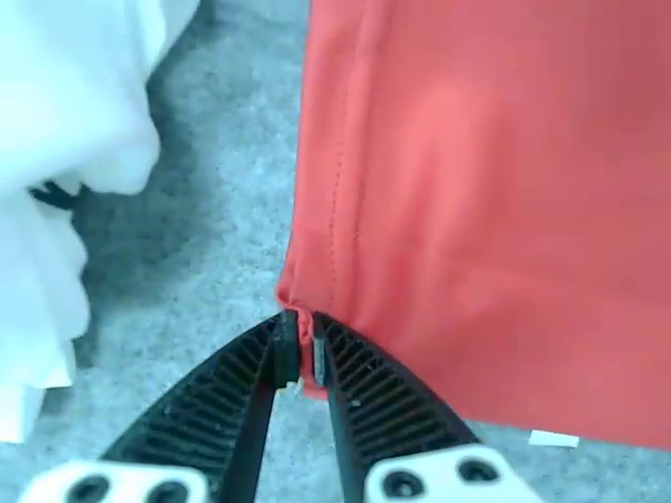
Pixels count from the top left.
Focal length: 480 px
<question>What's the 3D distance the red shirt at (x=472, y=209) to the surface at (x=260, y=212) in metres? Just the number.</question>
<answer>0.056</answer>
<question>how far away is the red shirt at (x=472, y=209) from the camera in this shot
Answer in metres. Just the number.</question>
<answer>0.121</answer>
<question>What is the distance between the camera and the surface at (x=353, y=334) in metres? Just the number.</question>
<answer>0.114</answer>
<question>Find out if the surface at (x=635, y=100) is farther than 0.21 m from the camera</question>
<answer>No.</answer>
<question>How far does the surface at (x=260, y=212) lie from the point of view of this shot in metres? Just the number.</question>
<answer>0.131</answer>
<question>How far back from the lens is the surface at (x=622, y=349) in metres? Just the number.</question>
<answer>0.127</answer>
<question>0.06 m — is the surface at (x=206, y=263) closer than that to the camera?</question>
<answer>No.</answer>
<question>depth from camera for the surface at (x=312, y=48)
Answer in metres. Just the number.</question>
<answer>0.116</answer>
